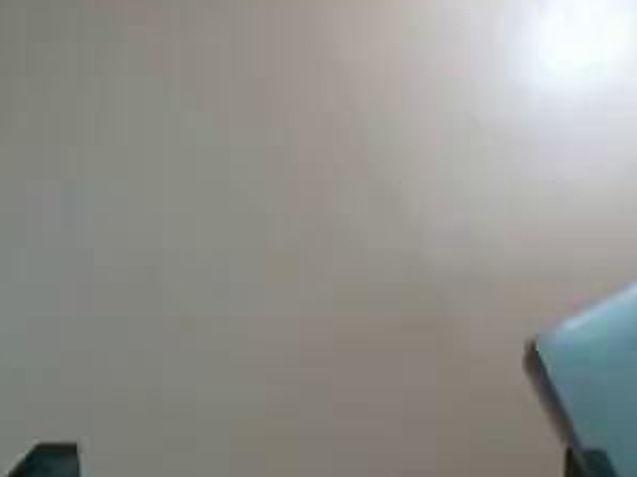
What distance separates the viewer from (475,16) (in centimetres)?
64.0

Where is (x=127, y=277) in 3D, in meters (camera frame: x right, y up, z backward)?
(-0.143, -0.028, -0.640)

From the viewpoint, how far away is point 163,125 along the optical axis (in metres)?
0.637

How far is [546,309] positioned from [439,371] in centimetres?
9.7

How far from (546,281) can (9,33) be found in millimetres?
453

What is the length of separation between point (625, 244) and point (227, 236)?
1.024 ft

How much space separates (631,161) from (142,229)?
0.386 m

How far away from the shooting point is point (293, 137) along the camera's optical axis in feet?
2.098

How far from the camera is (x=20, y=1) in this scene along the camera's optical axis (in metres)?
0.633

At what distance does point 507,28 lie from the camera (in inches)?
25.22

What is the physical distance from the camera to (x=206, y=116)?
638 mm

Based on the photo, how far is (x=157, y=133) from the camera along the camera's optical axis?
63.8cm

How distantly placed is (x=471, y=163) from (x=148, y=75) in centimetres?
25.7

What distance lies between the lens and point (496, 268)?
644 mm

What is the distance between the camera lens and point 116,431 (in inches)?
25.24

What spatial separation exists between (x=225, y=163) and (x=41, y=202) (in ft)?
0.460

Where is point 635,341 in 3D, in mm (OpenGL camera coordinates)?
(247, -80, -634)

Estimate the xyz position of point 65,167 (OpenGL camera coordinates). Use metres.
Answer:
(-0.190, 0.054, -0.637)
